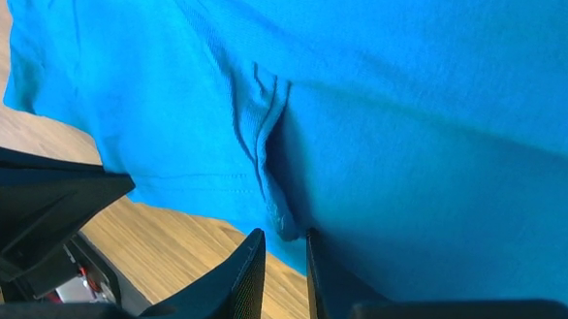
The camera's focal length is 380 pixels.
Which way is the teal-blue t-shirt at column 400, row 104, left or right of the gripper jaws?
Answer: Going by the photo, right.
